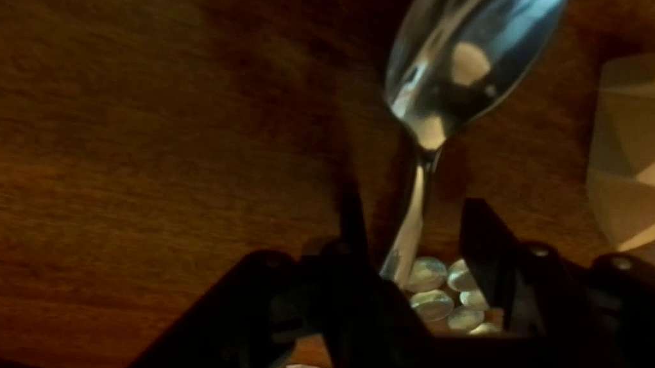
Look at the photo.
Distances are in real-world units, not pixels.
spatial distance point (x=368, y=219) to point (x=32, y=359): 18 centimetres.
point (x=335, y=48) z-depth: 13 centimetres.
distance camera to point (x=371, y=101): 14 centimetres.
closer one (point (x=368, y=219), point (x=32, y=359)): Point (x=368, y=219).
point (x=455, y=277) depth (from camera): 20 centimetres.
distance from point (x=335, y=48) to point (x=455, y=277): 12 centimetres.
